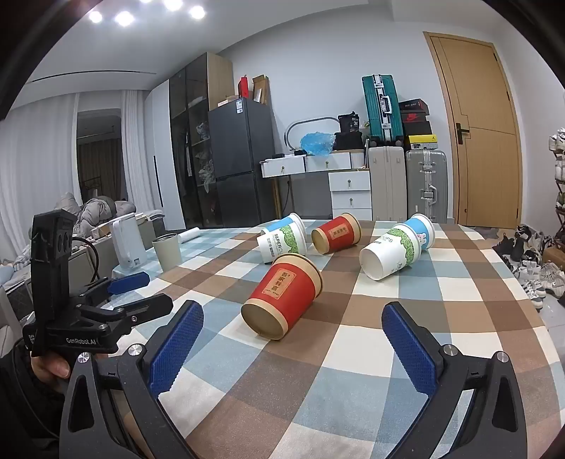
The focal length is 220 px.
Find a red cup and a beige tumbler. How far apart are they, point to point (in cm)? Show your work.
Red cup: pixel (289, 287), depth ≈ 22.5 cm
Beige tumbler: pixel (167, 249), depth ≈ 57.0 cm
Offset across the image ≈ 36.9 cm
Depth offset = 57.0 - 22.5 = 34.5 cm
Distance = sqrt(offset across the image^2 + depth offset^2) = sqrt(36.9^2 + 34.5^2) = 50.5 cm
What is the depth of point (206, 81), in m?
1.847
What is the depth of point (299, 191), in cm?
236.1
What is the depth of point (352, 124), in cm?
153.4
